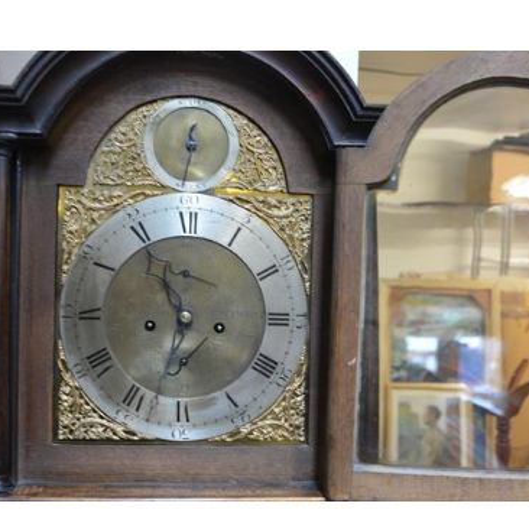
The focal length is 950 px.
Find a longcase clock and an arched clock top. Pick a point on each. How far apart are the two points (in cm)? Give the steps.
Longcase clock: at (164, 273), depth ≈ 118.3 cm
Arched clock top: at (262, 67), depth ≈ 114.8 cm
Gap across the image ≈ 27.7 cm
Depth gap = 118.3 - 114.8 = 3.5 cm
Distance = sqrt(gap across the image^2 + depth gap^2) = sqrt(27.7^2 + 3.5^2) = 27.9 cm
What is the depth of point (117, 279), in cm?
118.2
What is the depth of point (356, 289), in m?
1.152
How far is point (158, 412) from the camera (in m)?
1.182
